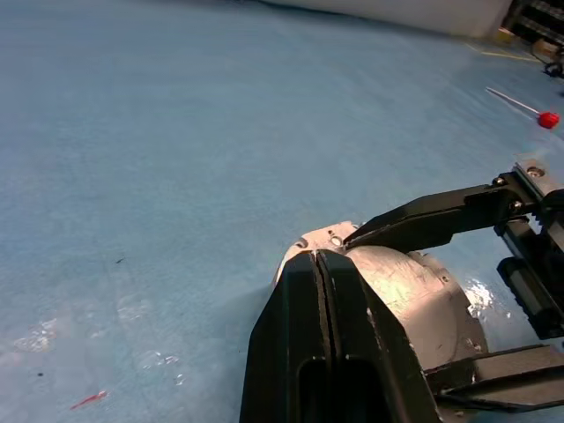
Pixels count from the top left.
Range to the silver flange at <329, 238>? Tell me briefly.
Maybe 154 mm.
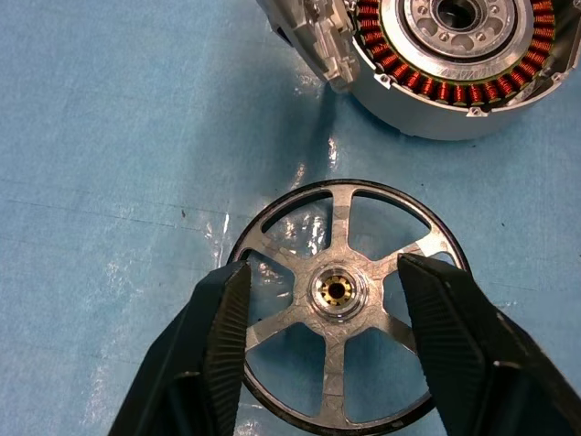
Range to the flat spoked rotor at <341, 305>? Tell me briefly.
Maybe 108 mm.
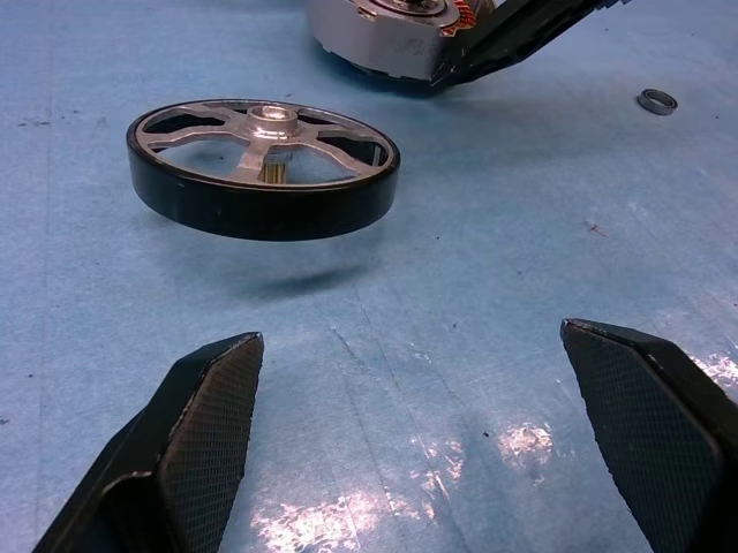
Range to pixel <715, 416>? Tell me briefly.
Maybe 63 mm.
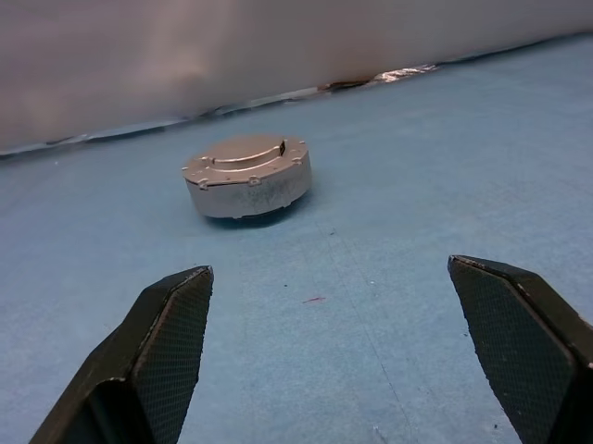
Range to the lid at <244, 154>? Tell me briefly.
Maybe 251 mm.
